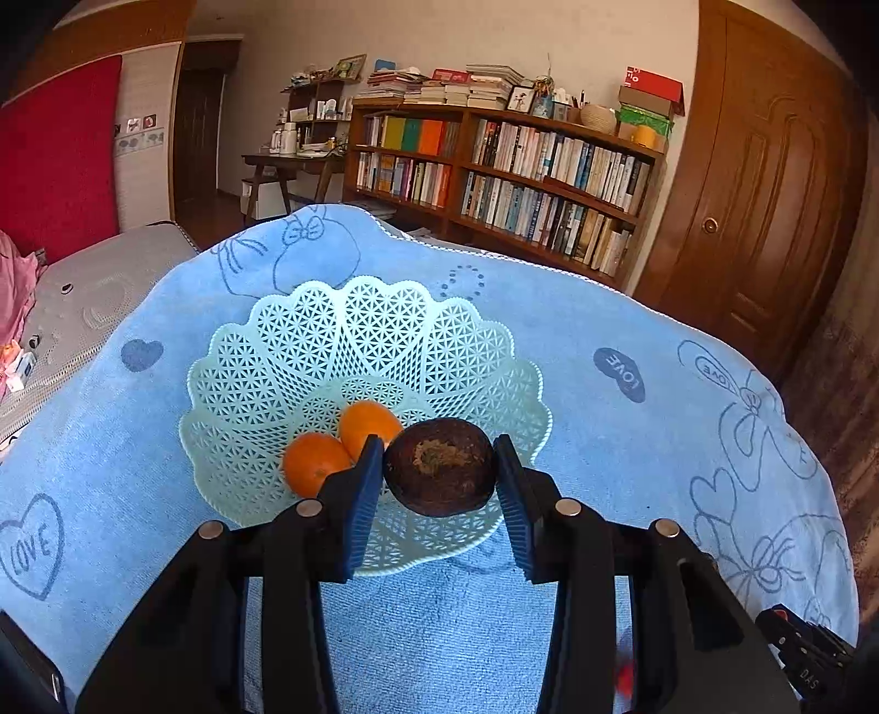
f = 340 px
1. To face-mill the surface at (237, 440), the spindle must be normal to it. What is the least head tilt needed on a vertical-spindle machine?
44 deg
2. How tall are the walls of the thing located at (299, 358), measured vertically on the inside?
49 millimeters
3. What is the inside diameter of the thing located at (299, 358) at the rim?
206 millimeters
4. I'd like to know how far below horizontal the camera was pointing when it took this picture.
40 deg
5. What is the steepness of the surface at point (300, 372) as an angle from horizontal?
35 deg
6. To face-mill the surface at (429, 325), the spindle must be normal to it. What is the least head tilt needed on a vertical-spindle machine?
55 deg
